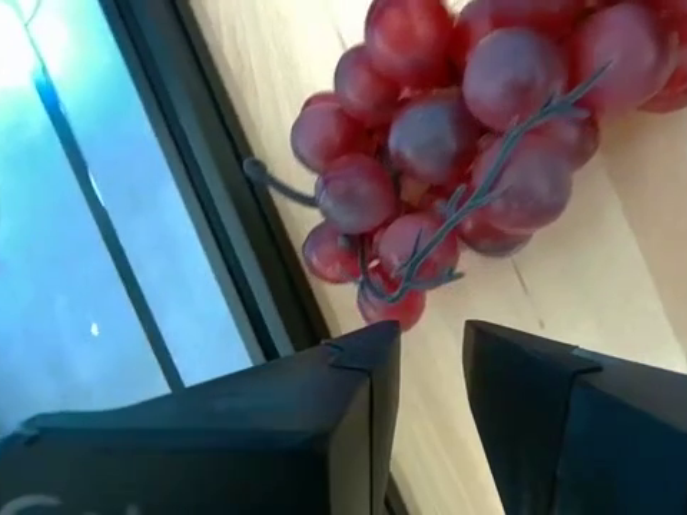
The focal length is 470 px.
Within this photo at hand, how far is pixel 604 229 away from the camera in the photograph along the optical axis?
4.41 inches

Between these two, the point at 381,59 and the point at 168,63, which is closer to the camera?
the point at 381,59

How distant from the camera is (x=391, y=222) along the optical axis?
11.3 cm

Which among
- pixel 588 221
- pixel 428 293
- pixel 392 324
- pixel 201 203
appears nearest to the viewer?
pixel 392 324

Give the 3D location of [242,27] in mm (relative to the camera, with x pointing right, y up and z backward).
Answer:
(-35, 81, -168)

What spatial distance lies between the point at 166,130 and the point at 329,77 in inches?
2.40

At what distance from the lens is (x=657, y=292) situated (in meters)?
0.107

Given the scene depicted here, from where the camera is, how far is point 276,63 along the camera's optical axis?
0.532 ft

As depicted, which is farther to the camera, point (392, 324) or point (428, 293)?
point (428, 293)

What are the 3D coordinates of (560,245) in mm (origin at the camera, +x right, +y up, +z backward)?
(58, 3, -119)

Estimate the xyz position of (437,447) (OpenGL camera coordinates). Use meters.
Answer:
(0.031, -0.062, -0.148)

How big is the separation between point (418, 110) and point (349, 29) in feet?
0.206

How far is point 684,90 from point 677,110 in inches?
0.64

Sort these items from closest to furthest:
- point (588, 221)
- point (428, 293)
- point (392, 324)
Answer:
point (392, 324) → point (588, 221) → point (428, 293)

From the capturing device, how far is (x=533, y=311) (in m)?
0.125

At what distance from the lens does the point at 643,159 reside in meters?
0.105

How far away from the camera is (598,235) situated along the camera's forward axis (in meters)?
0.113

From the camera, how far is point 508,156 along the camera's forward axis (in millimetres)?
86

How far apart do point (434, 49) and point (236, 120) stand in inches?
3.78

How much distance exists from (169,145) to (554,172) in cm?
13.2

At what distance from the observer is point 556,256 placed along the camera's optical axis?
0.120 metres

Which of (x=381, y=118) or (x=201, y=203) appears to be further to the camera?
(x=201, y=203)
